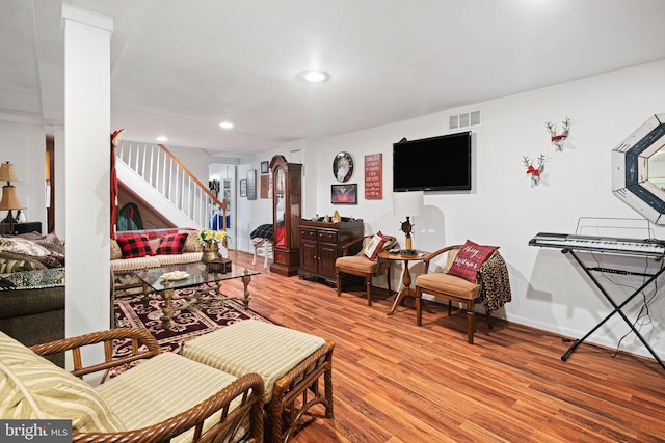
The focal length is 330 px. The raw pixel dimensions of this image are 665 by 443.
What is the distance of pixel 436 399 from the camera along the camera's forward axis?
2125 mm

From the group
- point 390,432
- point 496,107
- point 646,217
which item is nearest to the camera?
point 390,432

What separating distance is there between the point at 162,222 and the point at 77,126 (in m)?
5.07

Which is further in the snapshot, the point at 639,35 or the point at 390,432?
the point at 639,35

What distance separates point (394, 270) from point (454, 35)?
121 inches

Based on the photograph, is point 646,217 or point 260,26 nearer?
point 260,26

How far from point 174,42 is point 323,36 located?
3.32ft

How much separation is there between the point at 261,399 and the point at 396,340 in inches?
74.9

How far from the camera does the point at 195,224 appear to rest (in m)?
6.35

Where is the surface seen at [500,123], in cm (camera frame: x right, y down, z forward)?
(175, -102, 349)

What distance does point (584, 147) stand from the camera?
295cm

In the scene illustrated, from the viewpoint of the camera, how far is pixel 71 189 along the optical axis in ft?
5.84

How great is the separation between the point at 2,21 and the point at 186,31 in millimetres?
1125

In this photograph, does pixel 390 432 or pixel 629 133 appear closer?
pixel 390 432

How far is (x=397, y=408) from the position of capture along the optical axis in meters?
2.04

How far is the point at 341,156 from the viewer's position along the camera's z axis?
5.31 m

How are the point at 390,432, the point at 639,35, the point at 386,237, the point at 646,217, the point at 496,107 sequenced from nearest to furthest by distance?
the point at 390,432
the point at 639,35
the point at 646,217
the point at 496,107
the point at 386,237

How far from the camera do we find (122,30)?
2.07 meters

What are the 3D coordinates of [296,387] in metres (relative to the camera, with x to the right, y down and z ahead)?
(-0.18, 0.82, 1.66)

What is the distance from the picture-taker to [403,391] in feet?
7.28

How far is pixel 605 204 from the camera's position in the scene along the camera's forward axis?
2846 millimetres

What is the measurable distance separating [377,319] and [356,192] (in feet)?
7.04

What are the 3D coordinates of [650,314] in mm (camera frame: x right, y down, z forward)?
(2552, 749, 2676)
